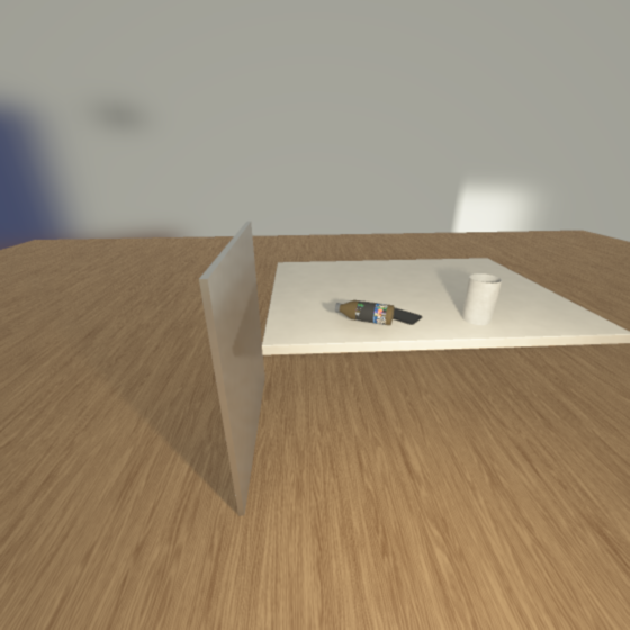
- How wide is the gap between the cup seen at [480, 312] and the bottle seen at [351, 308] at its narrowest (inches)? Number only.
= 8.3
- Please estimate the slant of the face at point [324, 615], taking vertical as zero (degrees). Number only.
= 90
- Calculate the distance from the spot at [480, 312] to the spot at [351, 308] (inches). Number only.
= 14.5
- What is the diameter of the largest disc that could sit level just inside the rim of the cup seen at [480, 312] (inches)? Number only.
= 3.2
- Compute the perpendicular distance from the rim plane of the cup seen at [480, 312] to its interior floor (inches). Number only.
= 5.0
